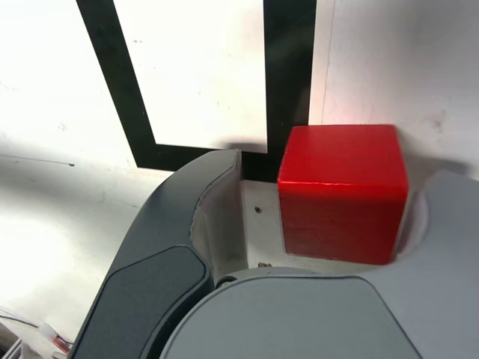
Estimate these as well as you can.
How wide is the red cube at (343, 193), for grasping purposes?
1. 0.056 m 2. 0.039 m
2
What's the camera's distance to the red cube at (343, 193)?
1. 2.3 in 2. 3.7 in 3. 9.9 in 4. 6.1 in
2
